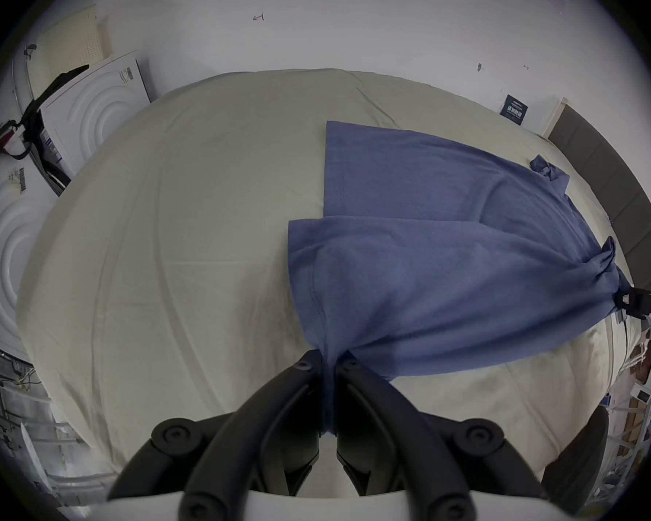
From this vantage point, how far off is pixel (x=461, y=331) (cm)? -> Around 13.9 cm.
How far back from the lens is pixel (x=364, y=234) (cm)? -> Somewhere near 17.2 cm.
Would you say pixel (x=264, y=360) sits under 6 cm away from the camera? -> no
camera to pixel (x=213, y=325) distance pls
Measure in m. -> Close to 0.151 m.
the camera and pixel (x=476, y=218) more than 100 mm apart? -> yes
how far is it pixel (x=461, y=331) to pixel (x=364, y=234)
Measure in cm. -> About 11.5 cm.
